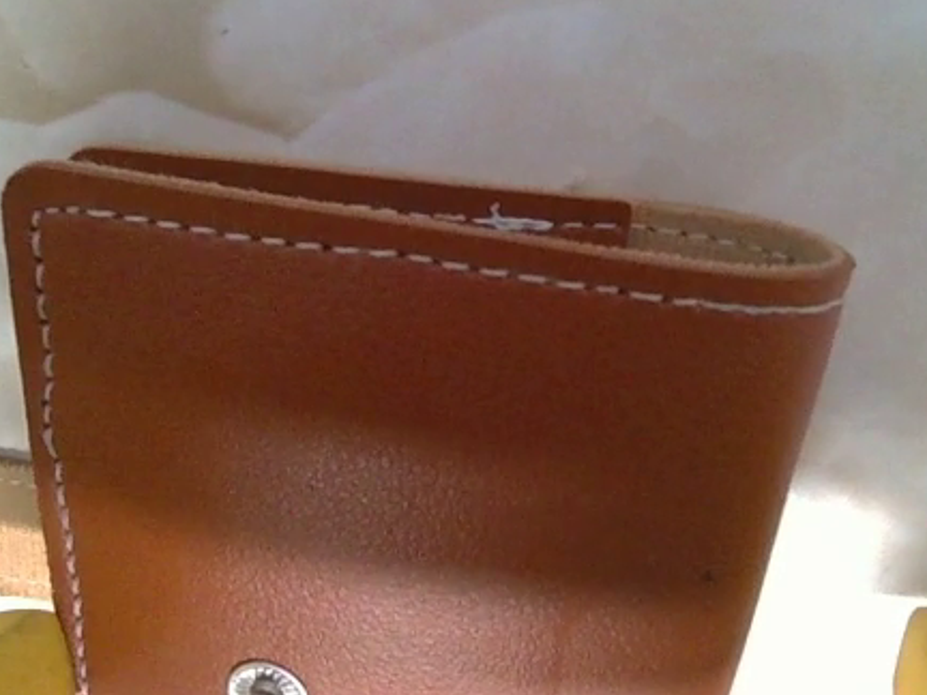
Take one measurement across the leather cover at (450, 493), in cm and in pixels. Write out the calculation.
Actual size ~ 7.3 cm
Edges: (39, 493), (784, 493)
Apparent size = 784 - 39 = 745 px
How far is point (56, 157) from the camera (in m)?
0.09
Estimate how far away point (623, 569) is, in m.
0.08
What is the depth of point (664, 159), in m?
0.08
